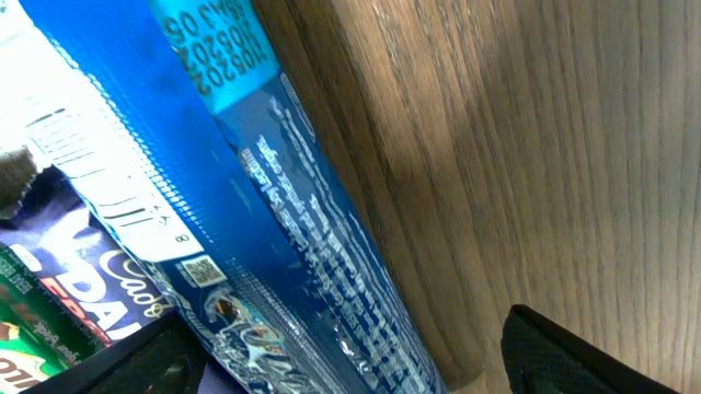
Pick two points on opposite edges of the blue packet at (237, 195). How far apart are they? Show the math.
Real size: about 4.0 cm
Edges: (129, 252), (321, 153)
Size in the image = sqrt((321 - 129)^2 + (252 - 153)^2) = 216 px
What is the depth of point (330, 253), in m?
0.071
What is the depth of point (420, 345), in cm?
10.3
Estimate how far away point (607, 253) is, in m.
0.131
